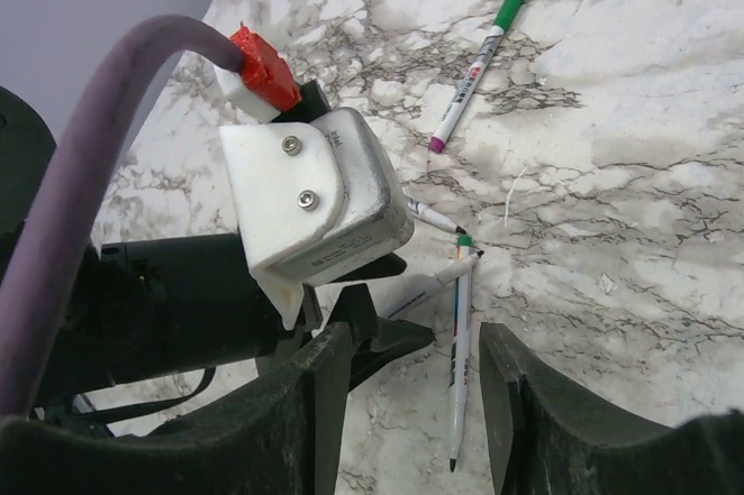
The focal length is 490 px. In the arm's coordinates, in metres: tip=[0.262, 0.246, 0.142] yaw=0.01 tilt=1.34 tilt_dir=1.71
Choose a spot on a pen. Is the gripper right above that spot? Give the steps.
Pen: pixel (439, 139)
Where the gripper would land: (547, 397)
Offset right in the image ≈ -0.050 m
Offset up in the image ≈ 0.178 m
Image right, in the arm's axes = (cos(yaw), sin(yaw)) = (cos(0.01), sin(0.01)) = (1.000, 0.010)
Image up, in the arm's axes = (-sin(yaw), cos(yaw)) = (-0.010, 1.000)
Move = offset right · image right + offset up · image up = -0.050 · (1.000, 0.010) + 0.178 · (-0.010, 1.000) = (-0.052, 0.177) m
Goal = tip + move = (0.262, 0.246) + (-0.052, 0.177) = (0.210, 0.423) m
Distance to move = √((-0.052)² + 0.177²) = 0.184 m
Lined up (within 0.02 m)? 0.184 ≥ 0.02, so no
